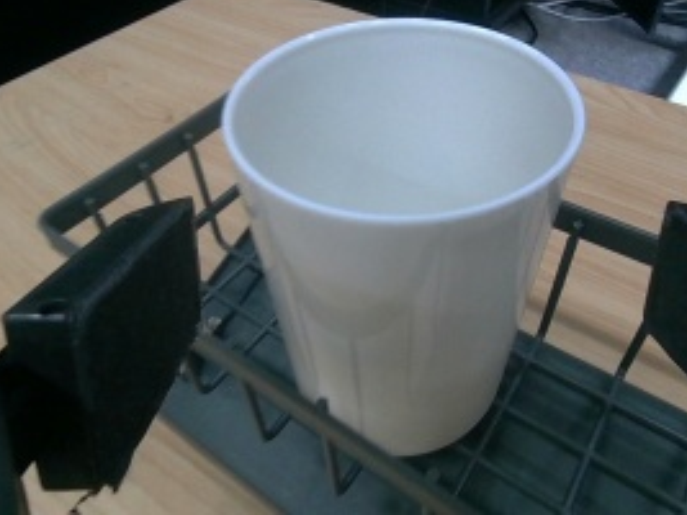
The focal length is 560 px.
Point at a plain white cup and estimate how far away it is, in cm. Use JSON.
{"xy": [402, 122], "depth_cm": 15.3}
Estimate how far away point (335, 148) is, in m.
0.152
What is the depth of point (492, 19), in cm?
161.0
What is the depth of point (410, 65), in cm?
14.4
